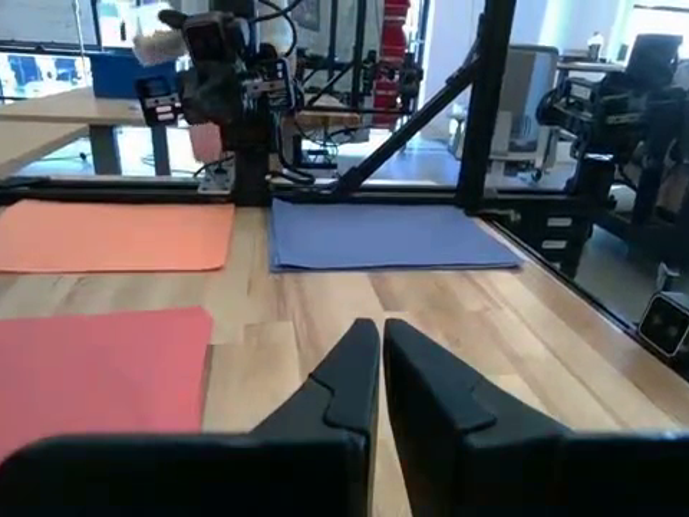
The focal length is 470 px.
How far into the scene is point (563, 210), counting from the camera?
roughly 88.2 centimeters
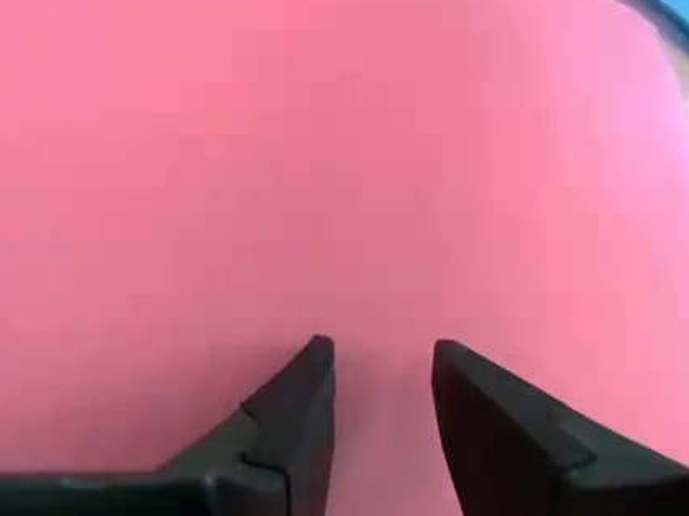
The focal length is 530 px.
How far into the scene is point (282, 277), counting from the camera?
roughly 10.7 centimeters
